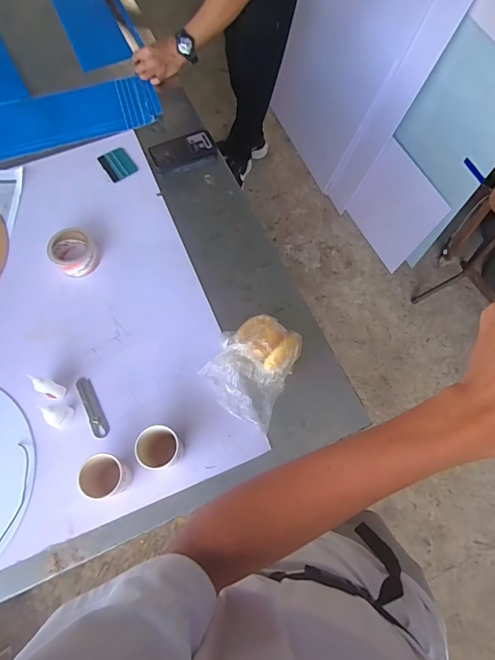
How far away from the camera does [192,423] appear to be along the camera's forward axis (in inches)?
29.66

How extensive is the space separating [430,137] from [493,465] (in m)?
1.248

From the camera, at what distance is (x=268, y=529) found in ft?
0.932

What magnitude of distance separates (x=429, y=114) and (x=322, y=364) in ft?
3.852

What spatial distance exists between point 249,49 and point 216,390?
144.2 cm

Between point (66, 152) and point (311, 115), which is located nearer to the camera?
point (66, 152)

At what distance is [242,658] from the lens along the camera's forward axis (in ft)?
0.887

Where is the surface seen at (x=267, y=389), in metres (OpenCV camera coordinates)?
(0.040, 0.117, 0.746)

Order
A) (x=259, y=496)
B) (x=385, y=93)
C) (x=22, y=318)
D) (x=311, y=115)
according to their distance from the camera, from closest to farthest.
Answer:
1. (x=259, y=496)
2. (x=22, y=318)
3. (x=385, y=93)
4. (x=311, y=115)

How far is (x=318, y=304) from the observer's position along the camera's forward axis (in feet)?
5.629

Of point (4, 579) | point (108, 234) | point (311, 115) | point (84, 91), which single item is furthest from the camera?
point (311, 115)

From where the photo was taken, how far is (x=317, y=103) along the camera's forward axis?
5.543 ft

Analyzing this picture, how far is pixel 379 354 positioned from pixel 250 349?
1.034 meters

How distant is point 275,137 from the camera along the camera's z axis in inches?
82.47

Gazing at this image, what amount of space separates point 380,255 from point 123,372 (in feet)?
4.507

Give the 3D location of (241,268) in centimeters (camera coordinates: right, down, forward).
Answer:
(-1.3, -13.5, 89.3)

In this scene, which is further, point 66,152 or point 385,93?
point 385,93

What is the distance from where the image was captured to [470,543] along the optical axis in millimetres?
1308

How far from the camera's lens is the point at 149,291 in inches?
36.20

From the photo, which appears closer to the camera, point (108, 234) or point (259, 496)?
point (259, 496)

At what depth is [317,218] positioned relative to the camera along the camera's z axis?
188.7 cm

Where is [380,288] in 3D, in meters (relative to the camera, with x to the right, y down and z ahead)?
(0.591, -0.178, 1.735)

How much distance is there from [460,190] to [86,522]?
1.530m
